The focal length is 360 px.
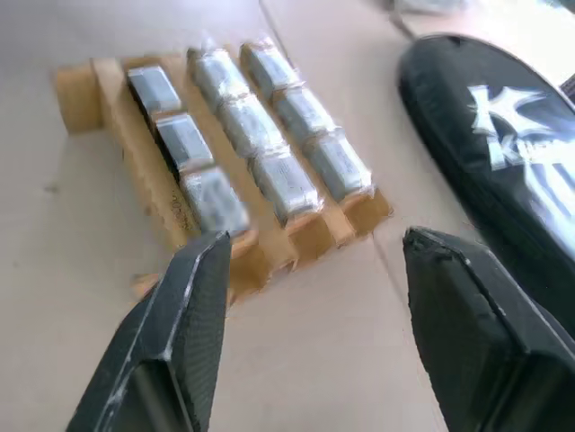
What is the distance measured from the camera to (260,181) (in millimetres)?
214

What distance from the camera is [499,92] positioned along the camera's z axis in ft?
1.194

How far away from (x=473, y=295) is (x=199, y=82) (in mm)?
230

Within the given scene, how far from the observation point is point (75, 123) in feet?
0.809

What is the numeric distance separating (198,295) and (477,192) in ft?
0.963

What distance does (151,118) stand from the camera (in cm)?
21.7

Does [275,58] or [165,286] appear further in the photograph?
[275,58]

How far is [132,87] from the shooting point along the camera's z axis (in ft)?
0.747

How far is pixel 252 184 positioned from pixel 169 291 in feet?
0.502

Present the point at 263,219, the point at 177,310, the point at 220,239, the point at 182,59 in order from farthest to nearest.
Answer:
the point at 182,59, the point at 263,219, the point at 220,239, the point at 177,310

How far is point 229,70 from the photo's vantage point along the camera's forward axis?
0.245 metres

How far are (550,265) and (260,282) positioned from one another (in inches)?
8.77

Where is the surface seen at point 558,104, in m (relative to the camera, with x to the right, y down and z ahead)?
(0.305, -0.121, 0.388)

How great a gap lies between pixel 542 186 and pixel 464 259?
0.283 meters

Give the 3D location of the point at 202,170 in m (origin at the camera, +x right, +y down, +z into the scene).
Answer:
(-0.047, -0.026, 0.207)

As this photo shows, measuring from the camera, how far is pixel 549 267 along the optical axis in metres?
0.266

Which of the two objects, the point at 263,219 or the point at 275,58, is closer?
the point at 263,219

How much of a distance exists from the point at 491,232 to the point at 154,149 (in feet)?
0.891

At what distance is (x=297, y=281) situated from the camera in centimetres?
23.5

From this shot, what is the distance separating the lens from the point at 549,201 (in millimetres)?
281

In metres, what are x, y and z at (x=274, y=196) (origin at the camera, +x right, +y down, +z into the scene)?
(-0.005, -0.010, 0.209)

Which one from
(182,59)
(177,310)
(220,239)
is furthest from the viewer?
(182,59)
